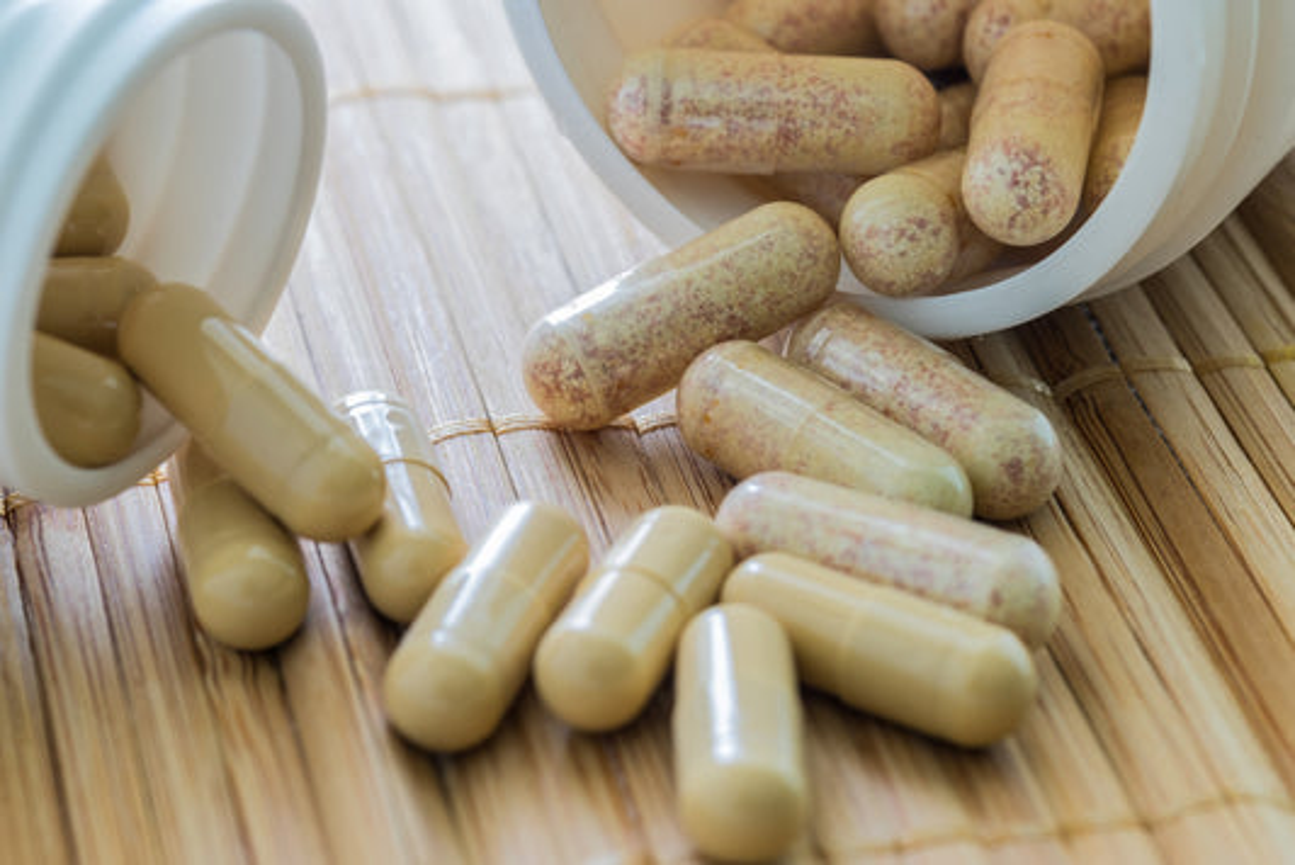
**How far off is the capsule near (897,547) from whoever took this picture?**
Roughly 5.7 inches

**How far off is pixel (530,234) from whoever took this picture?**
Roughly 7.4 inches

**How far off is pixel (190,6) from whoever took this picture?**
Roughly 5.4 inches

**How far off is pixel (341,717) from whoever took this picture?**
Roughly 5.7 inches

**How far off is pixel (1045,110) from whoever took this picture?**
Roughly 6.4 inches

